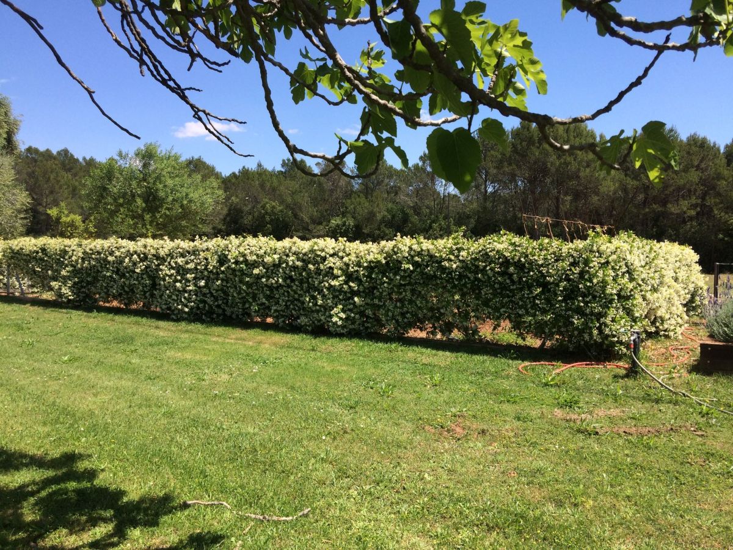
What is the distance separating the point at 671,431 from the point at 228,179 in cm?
4434

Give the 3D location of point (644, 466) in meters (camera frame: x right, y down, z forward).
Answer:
(2.27, 1.56, 3.68)

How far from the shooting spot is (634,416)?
15.4 ft

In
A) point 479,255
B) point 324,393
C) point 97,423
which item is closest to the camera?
point 97,423

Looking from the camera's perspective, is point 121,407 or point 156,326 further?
point 156,326

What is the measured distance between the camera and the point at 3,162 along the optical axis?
71.6 ft

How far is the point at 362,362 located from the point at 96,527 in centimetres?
441

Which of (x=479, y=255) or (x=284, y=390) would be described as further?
(x=479, y=255)

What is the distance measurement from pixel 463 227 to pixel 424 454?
5276 mm

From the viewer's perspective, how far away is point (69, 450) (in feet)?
13.0

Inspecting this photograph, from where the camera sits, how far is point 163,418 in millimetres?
4730

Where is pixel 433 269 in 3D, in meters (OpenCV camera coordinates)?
(1.20, -0.09, 7.98)

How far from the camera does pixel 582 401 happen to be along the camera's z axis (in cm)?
515

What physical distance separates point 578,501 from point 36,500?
3800 millimetres

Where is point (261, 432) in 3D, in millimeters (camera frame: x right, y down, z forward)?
(-1023, 1528, 4379)

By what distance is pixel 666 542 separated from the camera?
2750 mm

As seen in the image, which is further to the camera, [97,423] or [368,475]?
[97,423]

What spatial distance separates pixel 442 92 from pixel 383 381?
529 centimetres

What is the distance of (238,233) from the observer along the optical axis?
38.6 meters

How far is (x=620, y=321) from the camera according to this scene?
6637 millimetres

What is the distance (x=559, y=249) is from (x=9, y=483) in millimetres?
7001

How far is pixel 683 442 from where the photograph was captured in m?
4.08

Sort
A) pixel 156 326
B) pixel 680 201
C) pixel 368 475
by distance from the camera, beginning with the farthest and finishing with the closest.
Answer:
pixel 680 201 → pixel 156 326 → pixel 368 475
